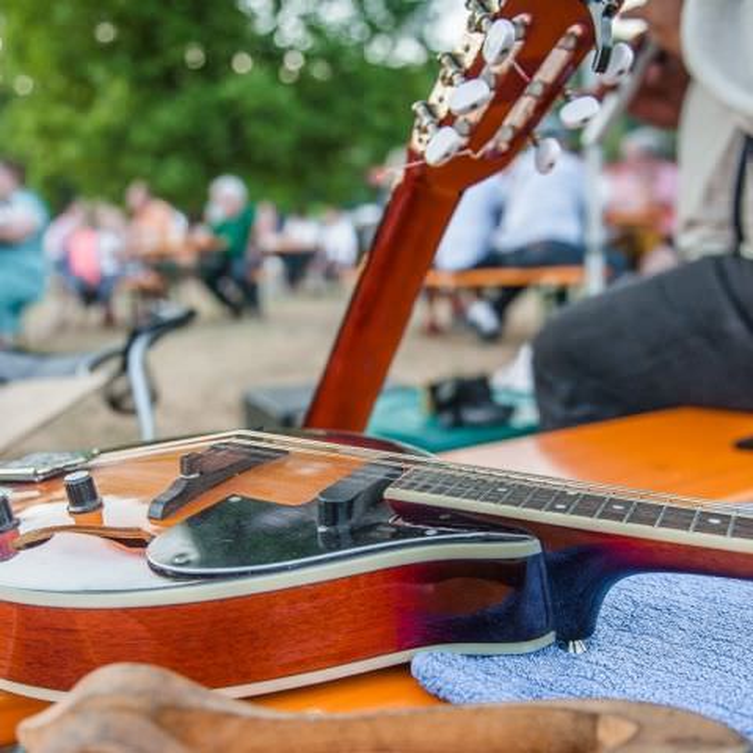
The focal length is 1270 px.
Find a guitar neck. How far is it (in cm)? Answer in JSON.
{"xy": [380, 305], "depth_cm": 77.9}
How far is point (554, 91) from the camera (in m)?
0.723
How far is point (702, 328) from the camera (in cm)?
84.0
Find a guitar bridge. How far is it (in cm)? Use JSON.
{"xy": [209, 474], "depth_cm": 66.9}
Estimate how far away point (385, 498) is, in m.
0.648
